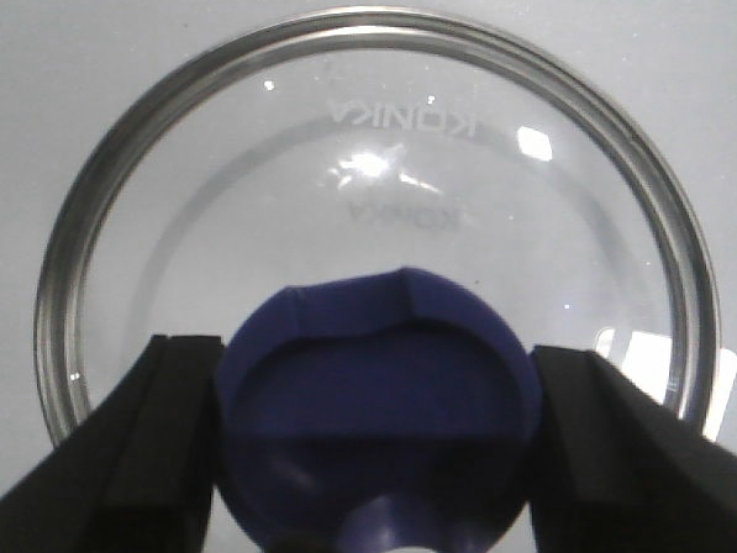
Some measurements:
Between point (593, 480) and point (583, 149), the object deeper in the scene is point (583, 149).
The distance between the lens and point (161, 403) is 9.0cm.
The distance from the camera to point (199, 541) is 8.8cm.
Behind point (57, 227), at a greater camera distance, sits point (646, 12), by 2.7cm.
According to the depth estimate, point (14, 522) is 7.0cm from the camera.
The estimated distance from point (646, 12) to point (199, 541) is 17.3cm.
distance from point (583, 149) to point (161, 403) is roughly 14.4cm
